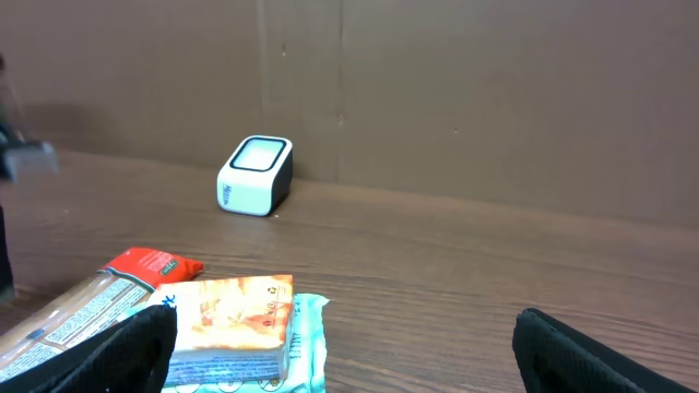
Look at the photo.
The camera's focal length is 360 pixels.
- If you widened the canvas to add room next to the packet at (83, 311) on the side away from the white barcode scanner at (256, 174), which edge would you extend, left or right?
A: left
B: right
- A
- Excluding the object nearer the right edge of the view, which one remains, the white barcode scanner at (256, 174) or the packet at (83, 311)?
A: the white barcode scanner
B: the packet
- B
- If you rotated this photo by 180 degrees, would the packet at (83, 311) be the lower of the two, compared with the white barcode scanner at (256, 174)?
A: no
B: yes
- A
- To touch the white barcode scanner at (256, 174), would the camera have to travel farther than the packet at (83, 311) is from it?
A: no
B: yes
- B
